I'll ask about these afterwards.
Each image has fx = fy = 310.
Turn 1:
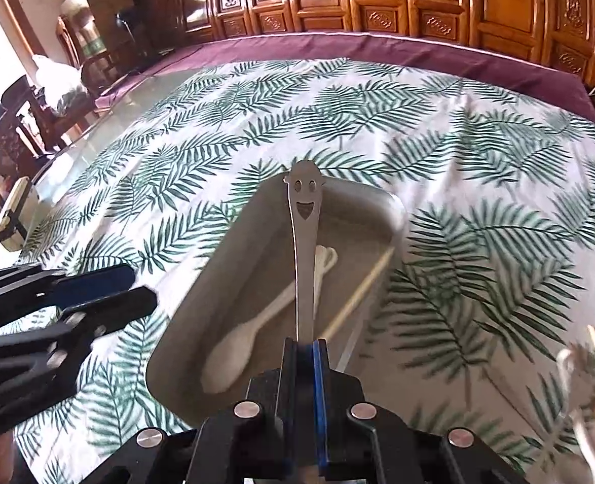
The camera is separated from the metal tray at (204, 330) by 23.1 centimetres.
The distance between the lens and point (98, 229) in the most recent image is 36.8 centimetres.
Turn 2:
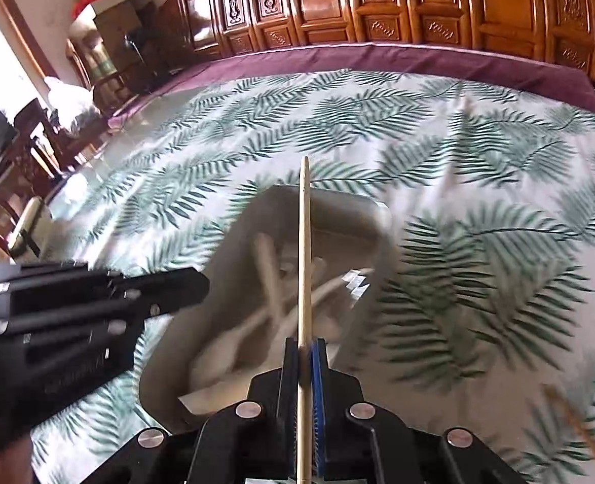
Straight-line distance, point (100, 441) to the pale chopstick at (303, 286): 26.2 centimetres.
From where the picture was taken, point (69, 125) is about 135.2 centimetres away.
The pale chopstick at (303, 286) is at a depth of 13.8 centimetres.
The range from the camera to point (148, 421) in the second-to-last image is 20.6 centimetres.
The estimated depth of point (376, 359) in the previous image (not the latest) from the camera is 20.6 centimetres.
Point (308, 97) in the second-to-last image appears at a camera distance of 44.8 centimetres.
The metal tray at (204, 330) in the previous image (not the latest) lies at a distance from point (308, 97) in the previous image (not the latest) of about 37.5 centimetres.
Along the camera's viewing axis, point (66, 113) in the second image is 134.9 centimetres out.
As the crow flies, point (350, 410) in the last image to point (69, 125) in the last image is 197.7 centimetres.
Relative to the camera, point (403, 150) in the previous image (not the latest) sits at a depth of 33.2 centimetres.
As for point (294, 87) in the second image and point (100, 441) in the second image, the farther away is point (294, 87) in the second image.
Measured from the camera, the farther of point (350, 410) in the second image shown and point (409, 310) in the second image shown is point (409, 310) in the second image shown.
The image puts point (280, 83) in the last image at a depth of 56.9 centimetres.
